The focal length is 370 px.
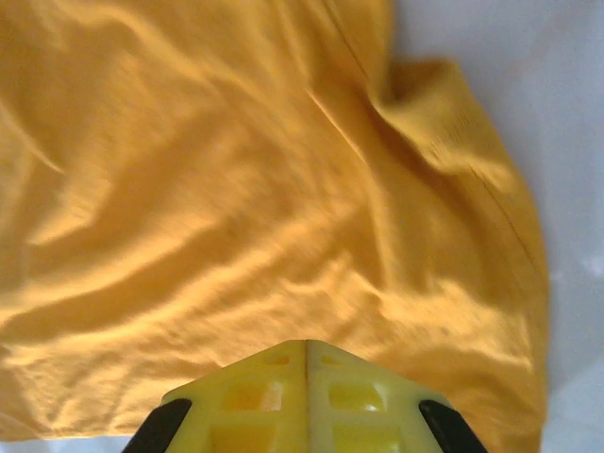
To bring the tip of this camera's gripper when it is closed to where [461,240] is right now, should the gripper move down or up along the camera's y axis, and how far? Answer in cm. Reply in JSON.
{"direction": "up", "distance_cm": 2.8}

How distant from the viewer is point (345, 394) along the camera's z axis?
0.237 ft

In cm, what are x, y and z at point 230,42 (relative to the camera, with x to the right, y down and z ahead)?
(-2.8, -7.5, 15.1)

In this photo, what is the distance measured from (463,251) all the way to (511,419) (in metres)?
0.087

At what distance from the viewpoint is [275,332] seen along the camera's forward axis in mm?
202

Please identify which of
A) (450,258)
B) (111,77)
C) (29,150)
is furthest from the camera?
(29,150)

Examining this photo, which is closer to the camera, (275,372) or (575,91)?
(275,372)

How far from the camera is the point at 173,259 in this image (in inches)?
8.22

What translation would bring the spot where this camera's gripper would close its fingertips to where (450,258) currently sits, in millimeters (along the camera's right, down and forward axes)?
(57, -21, 49)

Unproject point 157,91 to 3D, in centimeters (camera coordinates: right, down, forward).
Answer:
(-6.7, -6.4, 17.3)

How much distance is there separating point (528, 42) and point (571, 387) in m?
0.136

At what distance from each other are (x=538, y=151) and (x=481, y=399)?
0.367ft

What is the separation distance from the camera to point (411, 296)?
15.9cm

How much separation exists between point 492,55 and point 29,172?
0.839ft

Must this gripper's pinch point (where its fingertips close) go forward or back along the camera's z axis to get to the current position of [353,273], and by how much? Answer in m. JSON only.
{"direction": "forward", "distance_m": 0.075}

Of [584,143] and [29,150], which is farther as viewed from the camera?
[29,150]

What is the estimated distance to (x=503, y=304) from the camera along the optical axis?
144 mm

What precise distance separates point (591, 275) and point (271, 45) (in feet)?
0.485

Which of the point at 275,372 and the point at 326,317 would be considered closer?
the point at 275,372

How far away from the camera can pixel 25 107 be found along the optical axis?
197 mm

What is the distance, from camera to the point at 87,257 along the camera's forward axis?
236mm

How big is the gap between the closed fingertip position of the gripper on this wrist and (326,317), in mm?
93

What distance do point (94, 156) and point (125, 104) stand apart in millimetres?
40

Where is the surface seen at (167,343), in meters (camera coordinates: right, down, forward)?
(-0.086, 0.075, 0.239)

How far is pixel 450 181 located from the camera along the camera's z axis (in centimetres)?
13.5

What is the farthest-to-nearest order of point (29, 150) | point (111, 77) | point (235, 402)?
point (29, 150) > point (111, 77) > point (235, 402)

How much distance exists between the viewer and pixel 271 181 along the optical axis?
16.8 cm
